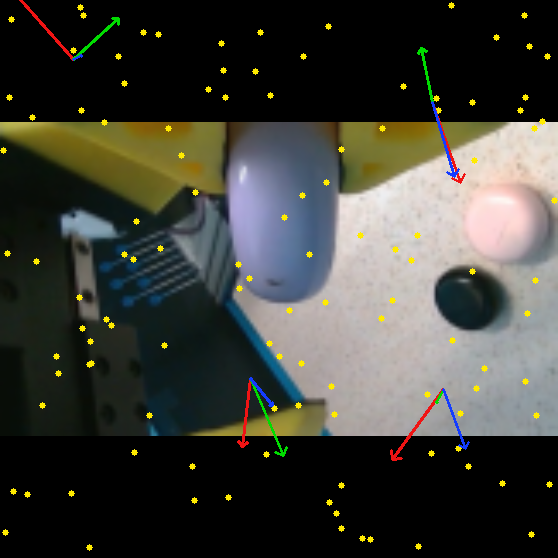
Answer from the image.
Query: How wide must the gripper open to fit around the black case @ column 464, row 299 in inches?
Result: 1.8 in
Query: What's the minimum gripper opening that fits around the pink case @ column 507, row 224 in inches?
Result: 1.9 in
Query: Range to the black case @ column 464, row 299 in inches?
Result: 12.2 in
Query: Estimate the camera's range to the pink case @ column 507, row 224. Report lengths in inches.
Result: 10.1 in
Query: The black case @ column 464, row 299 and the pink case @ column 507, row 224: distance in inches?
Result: 2.7 in
